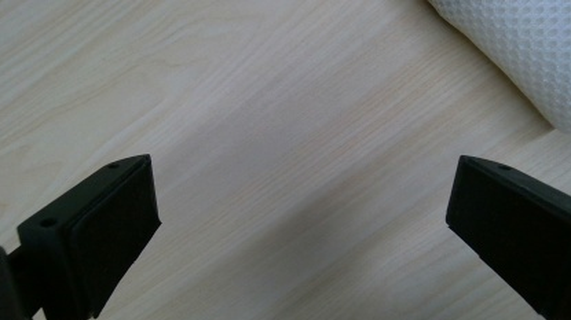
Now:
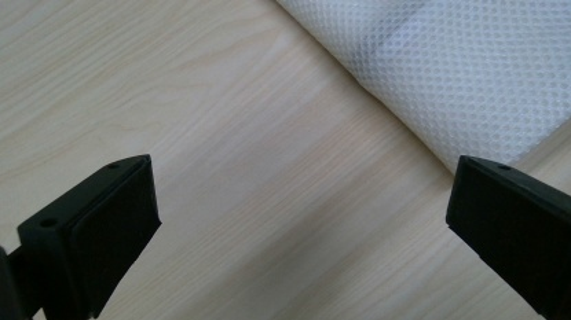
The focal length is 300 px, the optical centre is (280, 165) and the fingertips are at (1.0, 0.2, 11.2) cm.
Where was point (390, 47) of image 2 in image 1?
out of view
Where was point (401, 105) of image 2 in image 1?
[488, 42]
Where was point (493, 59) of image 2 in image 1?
out of view
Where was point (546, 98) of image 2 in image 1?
out of view
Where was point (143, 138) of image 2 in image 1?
[189, 75]
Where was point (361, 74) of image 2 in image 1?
[441, 3]
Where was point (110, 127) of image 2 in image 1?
[155, 62]
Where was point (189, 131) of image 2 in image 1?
[239, 68]
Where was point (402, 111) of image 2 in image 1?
[489, 49]
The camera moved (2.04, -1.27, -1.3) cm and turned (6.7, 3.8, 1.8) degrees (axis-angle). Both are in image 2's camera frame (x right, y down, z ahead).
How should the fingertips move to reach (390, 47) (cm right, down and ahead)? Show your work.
Match in image 1: out of view, so can't triangulate
Depth ≈ 15.8 cm
Right of the camera = (x - centre x) · depth / focal length = (390 - 280) · 15.8 / 300 = 5.8 cm
Down from the camera = (y - centre y) · depth / focal length = (47 - 165) · 15.8 / 300 = -6.2 cm
Offset = (right, down, depth) - fingertips = (5.8, -6.2, 15.8) - (1.0, 0.2, 11.2) = (4.8, -6.4, 4.6) cm
Between the fingers? no
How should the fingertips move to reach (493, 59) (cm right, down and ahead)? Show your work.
Match in image 1: out of view, so can't triangulate
Depth ≈ 15.0 cm
Right of the camera ≈ 10.8 cm
Down from the camera ≈ -5.3 cm
Offset = (right, down, depth) - fingertips = (10.8, -5.3, 15.0) - (1.0, 0.2, 11.2) = (9.8, -5.5, 3.8) cm
Between the fingers? no
